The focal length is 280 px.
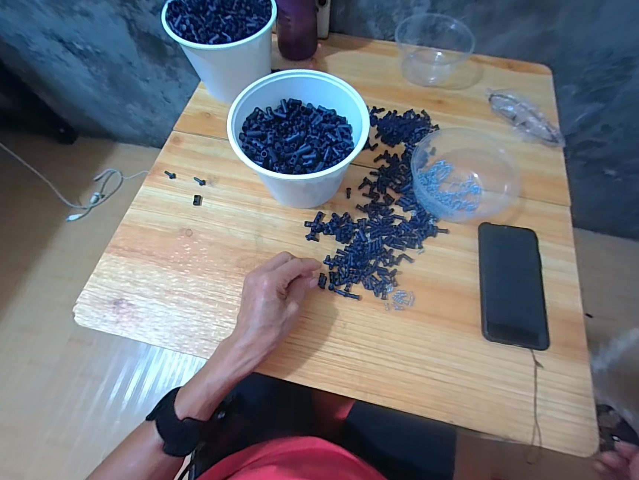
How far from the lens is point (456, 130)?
0.473 meters

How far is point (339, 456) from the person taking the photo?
0.360m

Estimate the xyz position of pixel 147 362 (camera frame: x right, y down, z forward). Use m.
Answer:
(-0.506, 0.361, 0.808)

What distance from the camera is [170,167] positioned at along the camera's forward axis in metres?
0.441

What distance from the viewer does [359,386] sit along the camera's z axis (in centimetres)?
32.6

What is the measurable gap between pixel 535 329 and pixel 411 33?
55.4 centimetres

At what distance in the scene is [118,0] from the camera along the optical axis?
612mm

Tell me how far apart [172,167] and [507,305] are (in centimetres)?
52.4

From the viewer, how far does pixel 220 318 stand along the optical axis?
14.42 inches

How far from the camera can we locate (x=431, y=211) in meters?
0.410

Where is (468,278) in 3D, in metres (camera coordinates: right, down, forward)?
(0.203, 0.052, 0.376)

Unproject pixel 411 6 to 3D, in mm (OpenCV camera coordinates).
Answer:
(169, -427, 505)

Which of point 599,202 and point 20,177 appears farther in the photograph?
point 20,177

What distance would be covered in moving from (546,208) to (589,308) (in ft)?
2.412

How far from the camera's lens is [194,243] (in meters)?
0.397

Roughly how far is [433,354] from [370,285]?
0.112 m

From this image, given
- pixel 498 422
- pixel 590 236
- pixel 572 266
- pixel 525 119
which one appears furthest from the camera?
pixel 590 236

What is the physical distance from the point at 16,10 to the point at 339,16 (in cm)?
79.7

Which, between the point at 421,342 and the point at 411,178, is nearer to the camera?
the point at 421,342

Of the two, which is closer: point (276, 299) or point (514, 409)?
point (276, 299)

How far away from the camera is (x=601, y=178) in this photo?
0.780m

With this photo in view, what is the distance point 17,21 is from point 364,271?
1072 millimetres

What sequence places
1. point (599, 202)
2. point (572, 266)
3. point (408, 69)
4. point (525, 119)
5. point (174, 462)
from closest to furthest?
point (174, 462) → point (572, 266) → point (525, 119) → point (408, 69) → point (599, 202)
